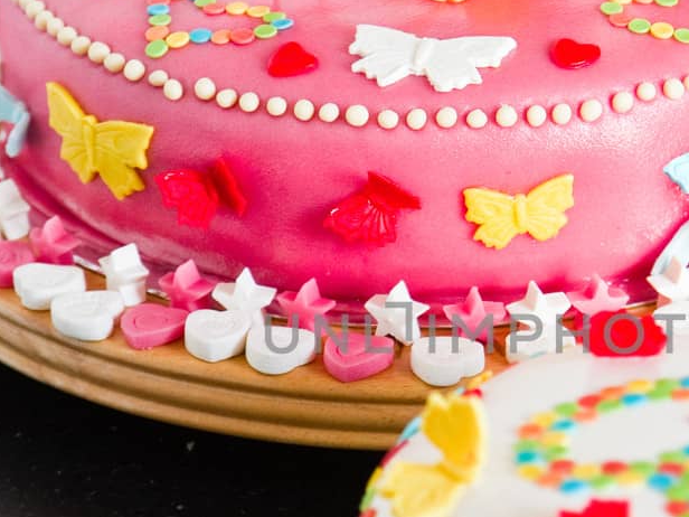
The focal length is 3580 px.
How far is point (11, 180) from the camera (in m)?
1.243
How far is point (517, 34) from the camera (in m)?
1.170
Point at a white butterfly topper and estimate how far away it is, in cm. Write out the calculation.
Pixel: (425, 56)
Edges: (350, 50), (511, 53)
Size in the image = √((511 - 350)² + (53 - 50)²) = 161 px
Real size ≈ 5.2 cm
Distance from the camera = focal length · real size / size in the image = 3580 · 5.2 / 161 = 115.6 cm
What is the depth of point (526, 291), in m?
1.166
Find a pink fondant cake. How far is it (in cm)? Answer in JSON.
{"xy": [424, 139], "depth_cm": 114.3}
